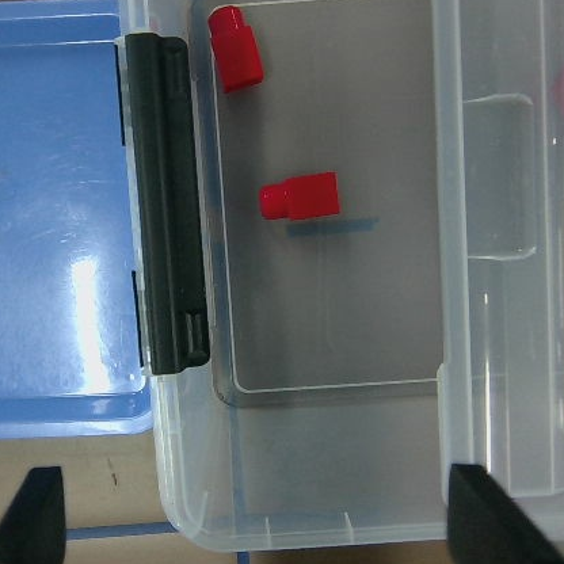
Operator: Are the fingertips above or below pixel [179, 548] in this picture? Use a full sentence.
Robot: The fingertips appear above pixel [179, 548] in the picture.
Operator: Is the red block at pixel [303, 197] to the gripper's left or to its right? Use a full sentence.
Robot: Relative to the gripper, the red block at pixel [303, 197] is on the right.
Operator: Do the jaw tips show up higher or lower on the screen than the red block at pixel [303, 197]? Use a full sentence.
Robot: The jaw tips are lower in the image.
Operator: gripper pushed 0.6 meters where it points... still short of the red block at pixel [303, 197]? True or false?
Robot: False
